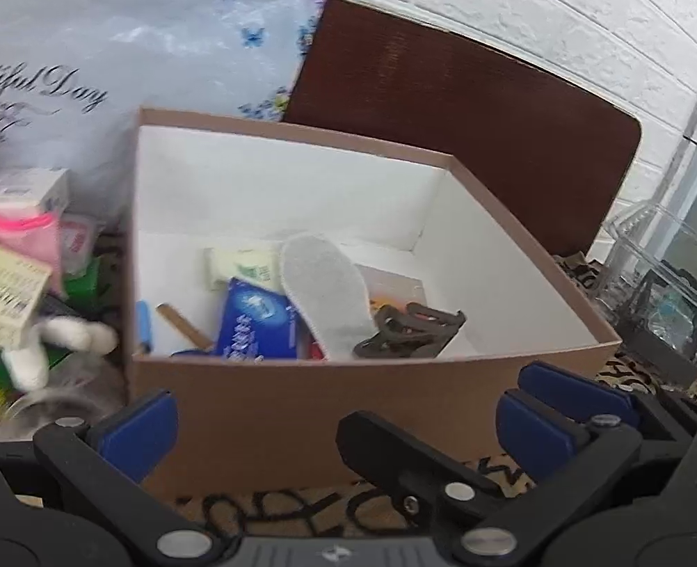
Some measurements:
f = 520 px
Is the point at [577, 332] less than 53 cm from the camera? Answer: Yes
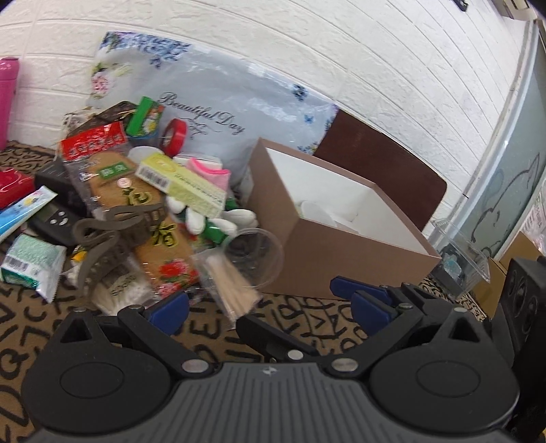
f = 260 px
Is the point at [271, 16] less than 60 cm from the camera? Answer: Yes
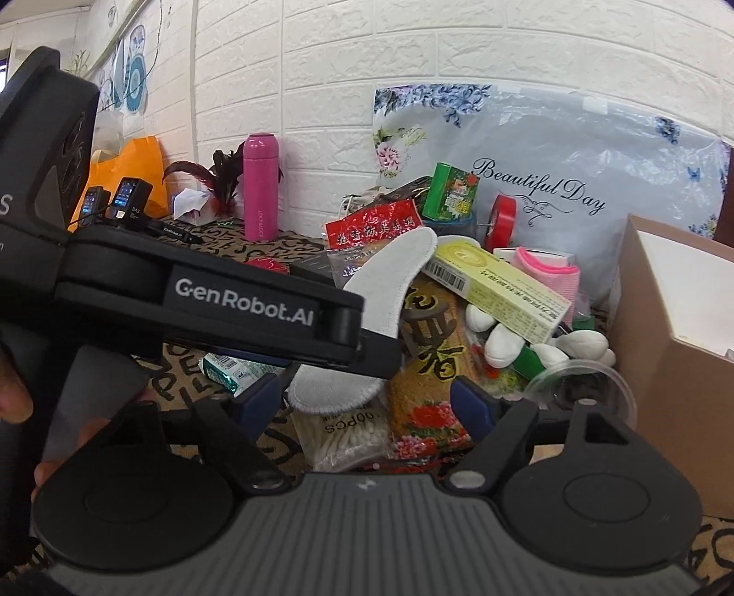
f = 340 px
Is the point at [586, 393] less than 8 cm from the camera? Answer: No
